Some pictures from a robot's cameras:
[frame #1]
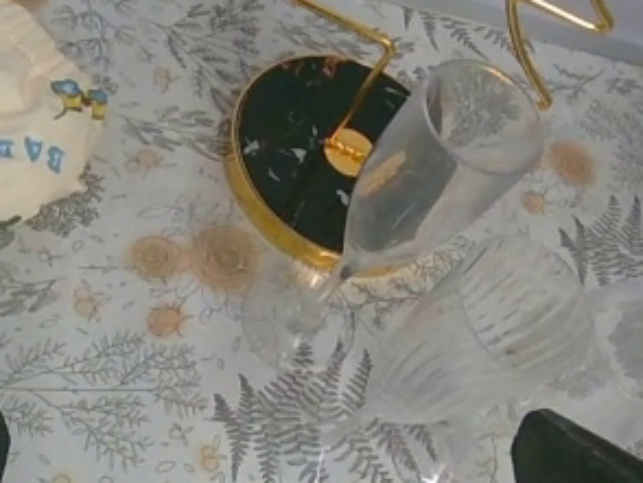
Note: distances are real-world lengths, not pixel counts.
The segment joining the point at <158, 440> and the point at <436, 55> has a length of 36.3 cm.
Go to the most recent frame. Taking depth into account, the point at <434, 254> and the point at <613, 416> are 22.9 cm apart.
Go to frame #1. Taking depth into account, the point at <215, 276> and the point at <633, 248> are 31.8 cm apart.
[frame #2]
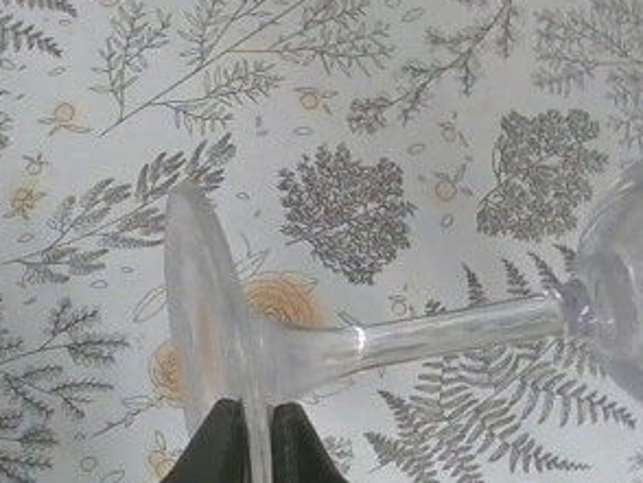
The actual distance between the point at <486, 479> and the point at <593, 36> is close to 21.1 cm.
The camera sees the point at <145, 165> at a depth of 36.9 cm.
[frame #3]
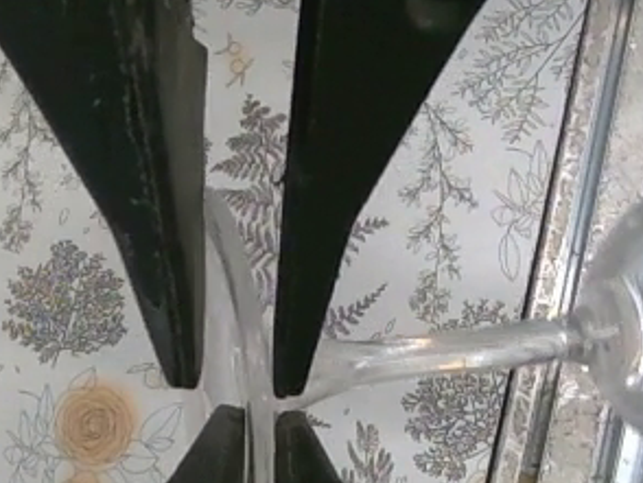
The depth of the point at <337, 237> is 10.9 cm.
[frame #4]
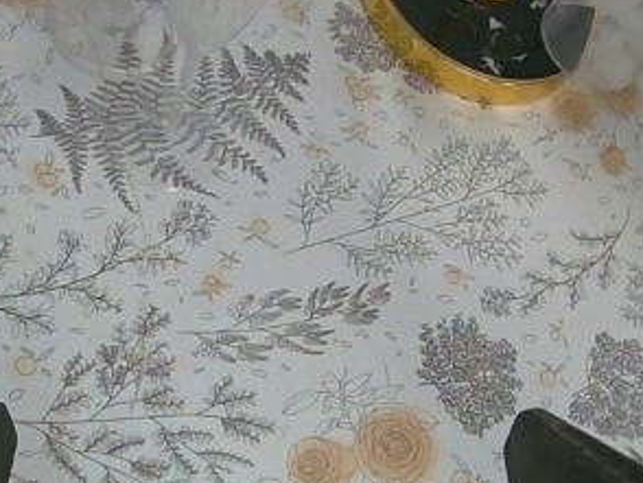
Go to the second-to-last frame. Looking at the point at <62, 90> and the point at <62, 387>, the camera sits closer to the point at <62, 90>.
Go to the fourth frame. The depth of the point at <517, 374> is 44.5 cm.
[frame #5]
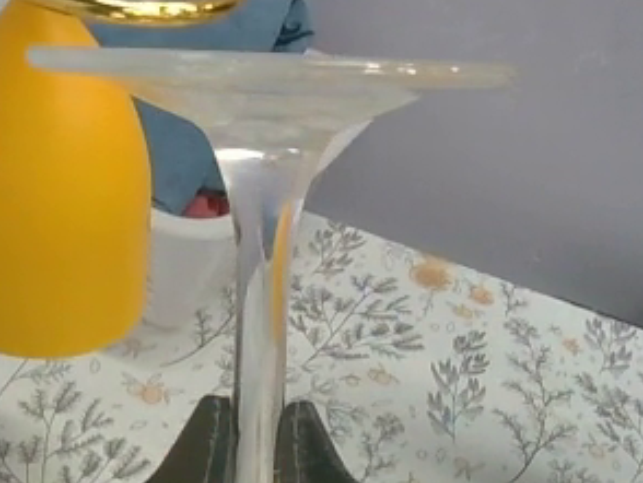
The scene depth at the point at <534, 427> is 51.3 cm.
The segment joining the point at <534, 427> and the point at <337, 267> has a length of 17.6 cm.
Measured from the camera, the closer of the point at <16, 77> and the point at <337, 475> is the point at <337, 475>.
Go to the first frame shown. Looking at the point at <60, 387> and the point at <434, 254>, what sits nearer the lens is the point at <60, 387>.
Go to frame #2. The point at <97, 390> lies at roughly 34.6 cm from the camera.
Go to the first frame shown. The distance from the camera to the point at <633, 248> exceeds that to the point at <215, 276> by 13.5 cm.
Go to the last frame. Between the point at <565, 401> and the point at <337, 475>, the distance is 46.3 cm.
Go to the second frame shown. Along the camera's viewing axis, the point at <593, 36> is 41.2 cm out.
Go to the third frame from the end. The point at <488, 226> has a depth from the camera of 38.8 cm.
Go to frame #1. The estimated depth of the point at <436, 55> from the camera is 64.9 cm.
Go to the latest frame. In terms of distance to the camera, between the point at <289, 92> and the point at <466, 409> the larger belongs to the point at <466, 409>.
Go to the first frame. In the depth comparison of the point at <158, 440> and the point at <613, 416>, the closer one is the point at <613, 416>.
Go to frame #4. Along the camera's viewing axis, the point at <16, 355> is 36.5 cm out.
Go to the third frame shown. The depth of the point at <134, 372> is 39.4 cm.
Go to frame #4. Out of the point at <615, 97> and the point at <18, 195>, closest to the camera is the point at <18, 195>.
